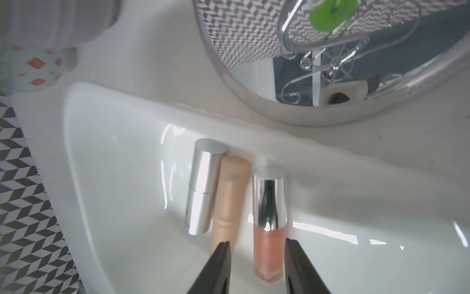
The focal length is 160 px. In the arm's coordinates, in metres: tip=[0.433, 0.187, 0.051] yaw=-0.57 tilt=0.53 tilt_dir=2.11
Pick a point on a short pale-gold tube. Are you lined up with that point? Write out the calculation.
Short pale-gold tube: at (235, 166)
Spot straight below the gripper: (264, 233)
Error right in the image ≈ -0.026 m
Error up in the image ≈ 0.035 m
Image right, in the arm's axes = (cos(yaw), sin(yaw)) = (cos(-0.57), sin(-0.57)) = (0.842, -0.540)
Image up, in the arm's axes = (-sin(yaw), cos(yaw)) = (0.540, 0.842)
Move = error right × image right + error up × image up = -0.026 × (0.842, -0.540) + 0.035 × (0.540, 0.842) = (-0.003, 0.044) m
Goal = tip + move = (0.433, 0.187) + (-0.003, 0.044) = (0.430, 0.231) m
Length of the move = √((-0.003)² + 0.044²) = 0.044 m
Lined up (within 0.02 m)? 0.044 ≥ 0.02, so no
